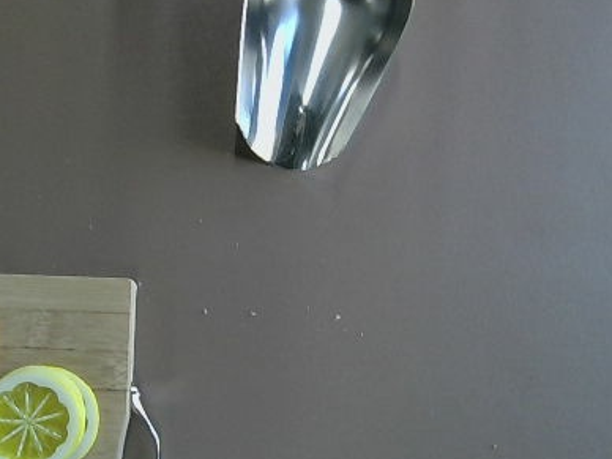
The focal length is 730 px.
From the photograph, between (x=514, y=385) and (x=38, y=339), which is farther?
(x=514, y=385)

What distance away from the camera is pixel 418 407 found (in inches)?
17.36

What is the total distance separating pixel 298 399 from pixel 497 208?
17.1 centimetres

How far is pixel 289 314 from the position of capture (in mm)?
441

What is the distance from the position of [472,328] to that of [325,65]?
182mm

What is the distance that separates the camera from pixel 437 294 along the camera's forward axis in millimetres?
454

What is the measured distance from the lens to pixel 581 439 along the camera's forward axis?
449mm

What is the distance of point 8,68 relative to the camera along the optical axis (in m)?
0.447

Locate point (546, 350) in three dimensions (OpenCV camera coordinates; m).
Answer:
(0.146, 0.075, 0.456)

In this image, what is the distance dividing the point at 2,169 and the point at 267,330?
0.190 metres

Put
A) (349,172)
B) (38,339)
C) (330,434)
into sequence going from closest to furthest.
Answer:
(38,339) < (330,434) < (349,172)

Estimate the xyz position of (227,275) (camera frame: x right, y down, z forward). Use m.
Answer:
(-0.047, 0.028, 0.441)

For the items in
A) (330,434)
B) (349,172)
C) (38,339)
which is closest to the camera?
(38,339)

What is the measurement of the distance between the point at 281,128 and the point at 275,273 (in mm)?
88

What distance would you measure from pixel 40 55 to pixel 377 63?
0.682 ft

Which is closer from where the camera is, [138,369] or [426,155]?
[138,369]

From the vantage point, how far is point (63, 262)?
430mm

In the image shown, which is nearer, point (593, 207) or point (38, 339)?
point (38, 339)

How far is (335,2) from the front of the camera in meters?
0.452

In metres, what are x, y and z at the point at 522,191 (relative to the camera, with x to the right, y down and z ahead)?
(0.135, -0.023, 0.472)

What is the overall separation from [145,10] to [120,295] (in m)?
0.183

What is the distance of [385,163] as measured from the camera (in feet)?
1.524

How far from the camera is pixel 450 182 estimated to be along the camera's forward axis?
1.533 feet
